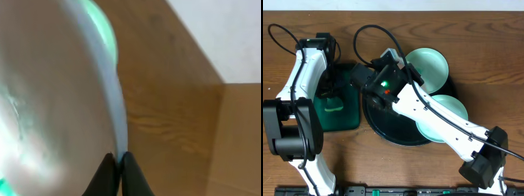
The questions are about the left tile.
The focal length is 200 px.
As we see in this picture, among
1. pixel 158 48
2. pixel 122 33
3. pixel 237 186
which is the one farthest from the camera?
pixel 237 186

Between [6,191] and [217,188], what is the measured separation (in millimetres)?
691

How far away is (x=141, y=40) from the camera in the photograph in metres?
0.495

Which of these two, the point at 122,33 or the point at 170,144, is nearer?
the point at 122,33

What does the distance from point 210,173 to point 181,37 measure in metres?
0.500

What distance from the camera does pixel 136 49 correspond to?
481mm

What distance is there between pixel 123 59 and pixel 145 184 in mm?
397

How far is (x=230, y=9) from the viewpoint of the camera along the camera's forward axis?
524 millimetres

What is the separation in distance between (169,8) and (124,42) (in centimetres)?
21.2

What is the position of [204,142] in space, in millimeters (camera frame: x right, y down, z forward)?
(285, 171, 804)

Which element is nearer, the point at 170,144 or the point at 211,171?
the point at 170,144

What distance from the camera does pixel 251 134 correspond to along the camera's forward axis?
0.738 meters

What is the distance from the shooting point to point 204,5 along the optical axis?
0.532 metres

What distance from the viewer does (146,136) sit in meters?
0.518

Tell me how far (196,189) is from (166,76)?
1.453 ft

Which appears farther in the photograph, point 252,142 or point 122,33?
point 252,142

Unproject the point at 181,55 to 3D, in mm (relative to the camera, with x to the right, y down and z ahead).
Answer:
(159, -135, 655)

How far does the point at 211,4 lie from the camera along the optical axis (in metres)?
0.525

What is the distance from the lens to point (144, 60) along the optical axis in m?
0.508

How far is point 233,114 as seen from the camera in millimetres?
805

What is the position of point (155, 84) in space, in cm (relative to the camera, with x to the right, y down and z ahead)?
(6.5, -3.5, 54.6)

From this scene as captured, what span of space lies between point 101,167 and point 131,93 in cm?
39.5

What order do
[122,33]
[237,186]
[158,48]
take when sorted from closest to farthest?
1. [122,33]
2. [158,48]
3. [237,186]
